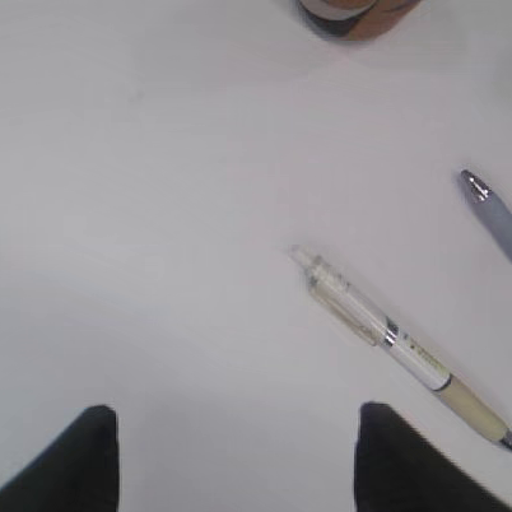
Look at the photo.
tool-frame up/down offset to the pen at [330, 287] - Down by 0.029 m.
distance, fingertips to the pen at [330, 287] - 0.170 m.
